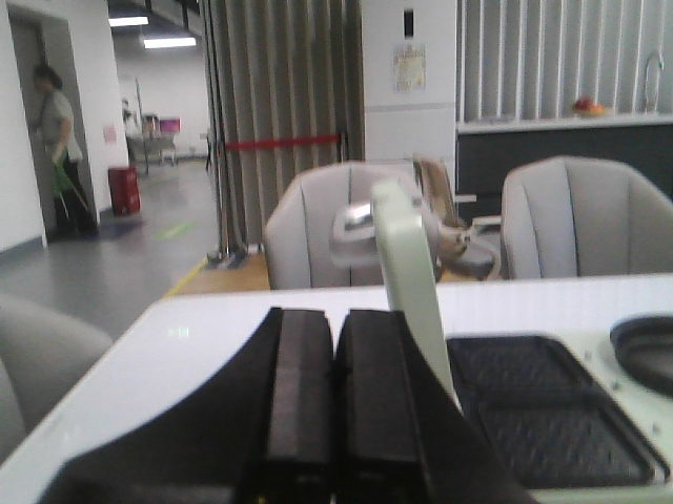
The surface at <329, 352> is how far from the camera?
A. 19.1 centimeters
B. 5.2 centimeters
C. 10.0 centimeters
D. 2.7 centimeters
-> C
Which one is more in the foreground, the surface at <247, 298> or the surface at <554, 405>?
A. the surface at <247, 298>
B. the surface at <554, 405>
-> B
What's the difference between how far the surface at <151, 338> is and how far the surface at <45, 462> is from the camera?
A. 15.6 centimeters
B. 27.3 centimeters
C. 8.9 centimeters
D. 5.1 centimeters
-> B
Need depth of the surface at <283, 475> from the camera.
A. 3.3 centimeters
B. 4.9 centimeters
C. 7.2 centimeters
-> C
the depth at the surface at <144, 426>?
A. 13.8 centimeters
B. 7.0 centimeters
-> B
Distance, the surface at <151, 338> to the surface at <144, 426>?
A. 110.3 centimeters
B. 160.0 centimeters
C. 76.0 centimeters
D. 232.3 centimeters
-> C
